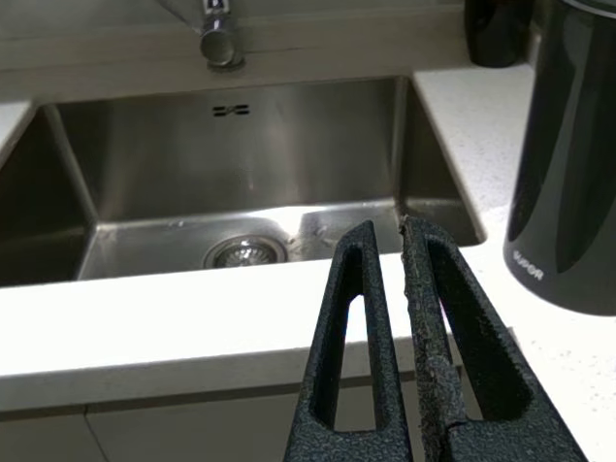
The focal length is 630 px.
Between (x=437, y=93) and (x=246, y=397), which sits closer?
(x=246, y=397)

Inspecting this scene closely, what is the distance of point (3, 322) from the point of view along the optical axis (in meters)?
0.506

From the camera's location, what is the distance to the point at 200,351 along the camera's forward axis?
0.464 metres

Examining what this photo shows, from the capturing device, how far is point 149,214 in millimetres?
973

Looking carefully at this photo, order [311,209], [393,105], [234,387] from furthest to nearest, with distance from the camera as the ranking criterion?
[311,209]
[393,105]
[234,387]

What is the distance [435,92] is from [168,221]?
448mm

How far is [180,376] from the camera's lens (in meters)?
0.470

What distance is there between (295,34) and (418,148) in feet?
0.856

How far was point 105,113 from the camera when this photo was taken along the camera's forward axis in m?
0.872

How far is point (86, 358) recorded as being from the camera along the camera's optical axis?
0.467 m

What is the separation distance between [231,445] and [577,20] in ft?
1.418

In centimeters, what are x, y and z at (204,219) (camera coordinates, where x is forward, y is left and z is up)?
(97.3, 15.8, 1.5)

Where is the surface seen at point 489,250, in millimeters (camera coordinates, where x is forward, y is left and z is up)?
(535, -157, -18)

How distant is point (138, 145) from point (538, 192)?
2.013ft

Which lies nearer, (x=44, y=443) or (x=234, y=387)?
(x=234, y=387)

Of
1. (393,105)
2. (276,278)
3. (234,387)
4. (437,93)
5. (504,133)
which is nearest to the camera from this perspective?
(234,387)

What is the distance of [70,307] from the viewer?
0.514m

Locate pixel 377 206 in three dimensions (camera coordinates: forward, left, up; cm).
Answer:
(96.1, -10.7, 3.6)

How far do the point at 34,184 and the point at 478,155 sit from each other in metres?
0.539

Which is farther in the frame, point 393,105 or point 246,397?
point 393,105

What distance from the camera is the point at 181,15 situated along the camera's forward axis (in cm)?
90.3

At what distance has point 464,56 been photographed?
86.3 cm

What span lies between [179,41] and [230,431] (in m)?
0.596
